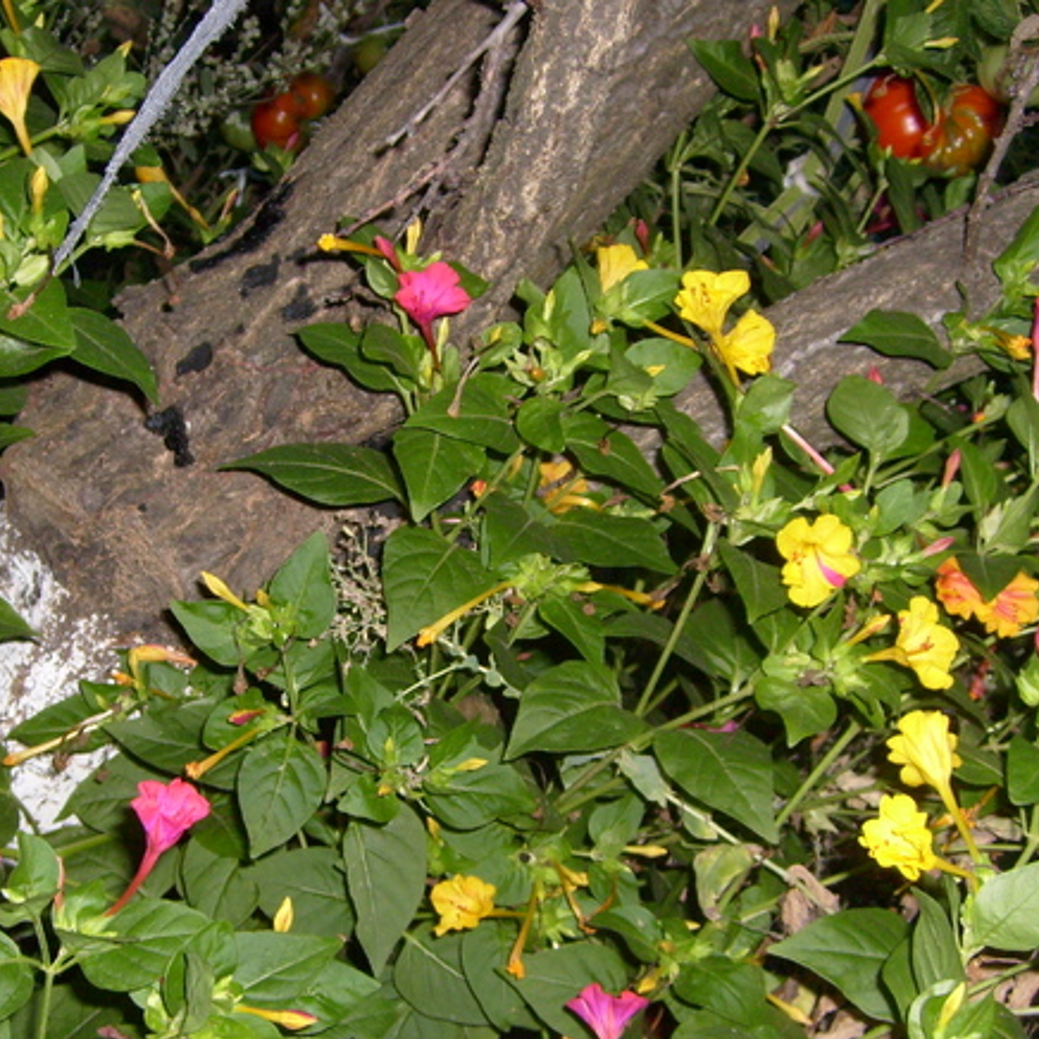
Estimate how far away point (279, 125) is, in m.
1.243
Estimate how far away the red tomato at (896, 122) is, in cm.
105.4
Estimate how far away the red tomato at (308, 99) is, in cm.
123.7
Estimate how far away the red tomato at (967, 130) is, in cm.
104.2
